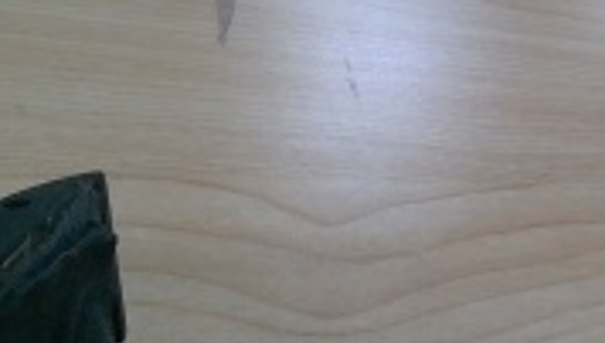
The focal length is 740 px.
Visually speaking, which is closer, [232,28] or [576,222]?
[576,222]

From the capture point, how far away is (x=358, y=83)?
207mm

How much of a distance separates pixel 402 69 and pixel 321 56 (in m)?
0.024

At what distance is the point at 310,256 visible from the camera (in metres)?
0.159

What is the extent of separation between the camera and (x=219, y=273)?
0.501 ft

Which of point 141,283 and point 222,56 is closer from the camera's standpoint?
point 141,283

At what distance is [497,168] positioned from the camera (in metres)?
0.190

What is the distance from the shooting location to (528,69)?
227 millimetres

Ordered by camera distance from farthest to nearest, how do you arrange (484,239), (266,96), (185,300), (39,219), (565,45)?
(565,45)
(266,96)
(484,239)
(185,300)
(39,219)

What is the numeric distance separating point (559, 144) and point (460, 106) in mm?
30

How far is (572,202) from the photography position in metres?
0.185

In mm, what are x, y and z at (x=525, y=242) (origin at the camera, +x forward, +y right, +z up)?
(171, 54, -17)

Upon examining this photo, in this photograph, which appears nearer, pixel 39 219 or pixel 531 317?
pixel 39 219

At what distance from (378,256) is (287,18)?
92 mm

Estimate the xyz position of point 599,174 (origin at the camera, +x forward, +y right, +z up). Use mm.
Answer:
(194, 82, -1)

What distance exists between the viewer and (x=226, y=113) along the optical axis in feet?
0.618

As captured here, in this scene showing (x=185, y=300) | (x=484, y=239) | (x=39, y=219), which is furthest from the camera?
(x=484, y=239)

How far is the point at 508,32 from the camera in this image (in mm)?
240

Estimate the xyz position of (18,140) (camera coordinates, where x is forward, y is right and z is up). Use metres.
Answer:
(0.171, -0.061, 0.007)

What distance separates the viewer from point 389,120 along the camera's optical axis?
197 millimetres

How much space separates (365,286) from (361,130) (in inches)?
1.99

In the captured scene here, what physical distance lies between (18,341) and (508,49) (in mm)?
194
